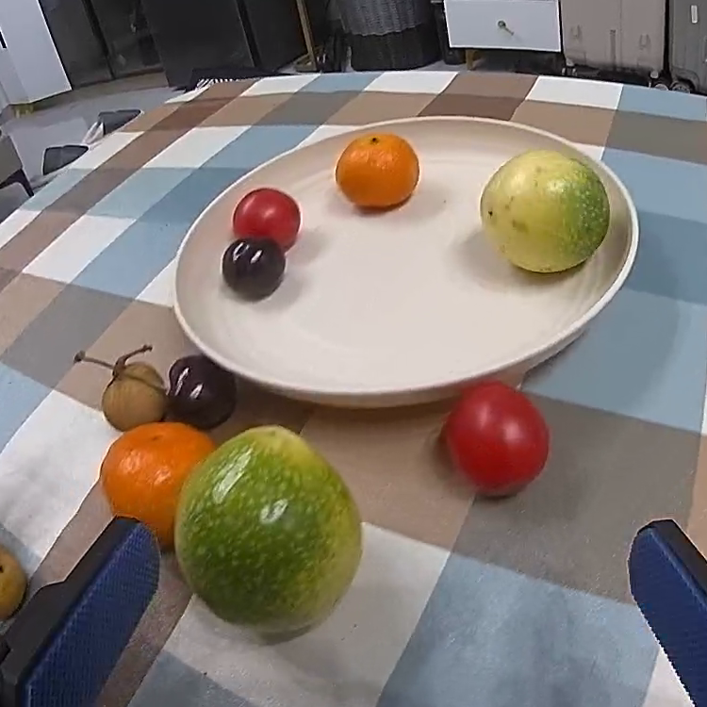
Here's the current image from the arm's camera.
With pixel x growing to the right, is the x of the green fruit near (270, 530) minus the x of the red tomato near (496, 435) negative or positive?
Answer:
negative
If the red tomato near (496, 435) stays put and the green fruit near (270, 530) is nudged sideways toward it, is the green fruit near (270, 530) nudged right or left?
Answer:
right
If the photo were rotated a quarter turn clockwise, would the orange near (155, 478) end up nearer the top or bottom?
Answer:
top
